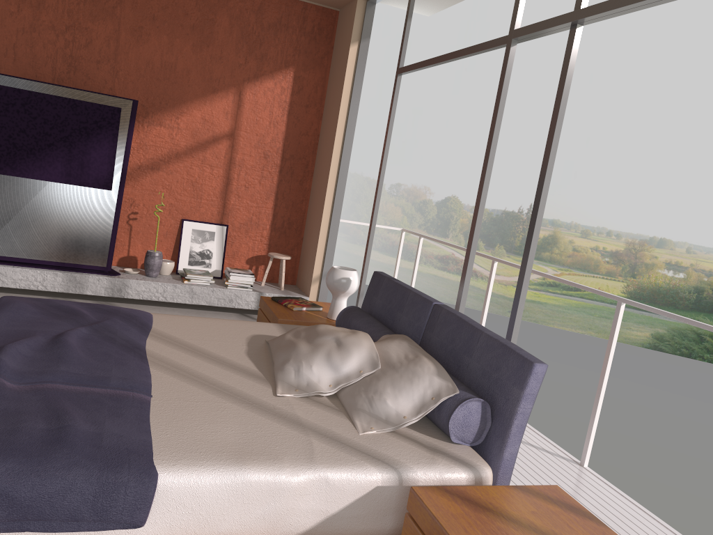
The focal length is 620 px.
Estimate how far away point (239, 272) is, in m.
6.067
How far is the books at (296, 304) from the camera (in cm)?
427.1
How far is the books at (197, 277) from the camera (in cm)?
596.8
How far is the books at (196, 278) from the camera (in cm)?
598.4
